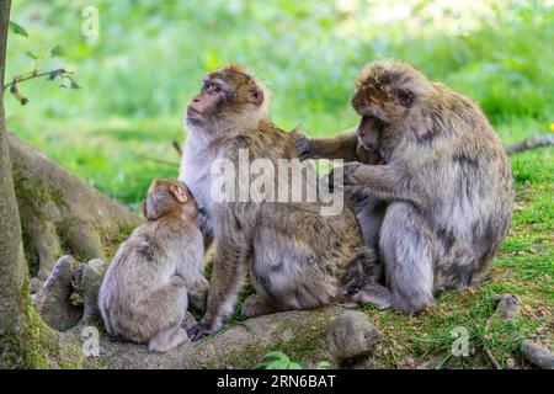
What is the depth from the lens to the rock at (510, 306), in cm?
612.9
